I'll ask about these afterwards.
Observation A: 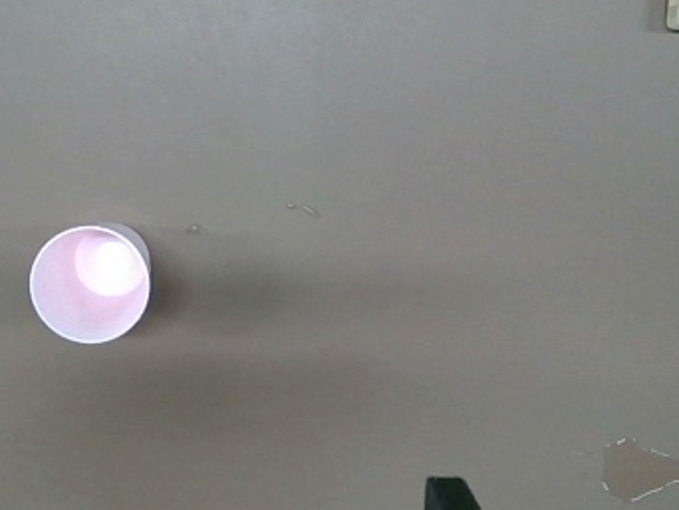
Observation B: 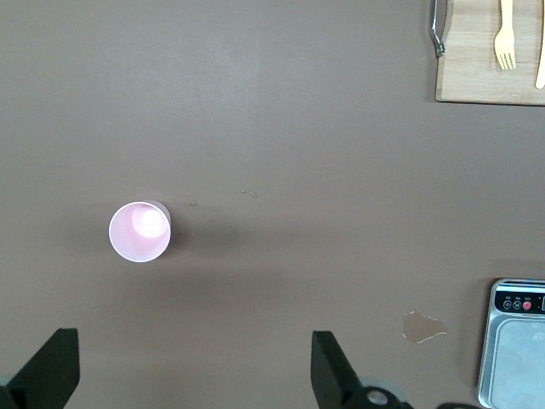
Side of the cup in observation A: left.
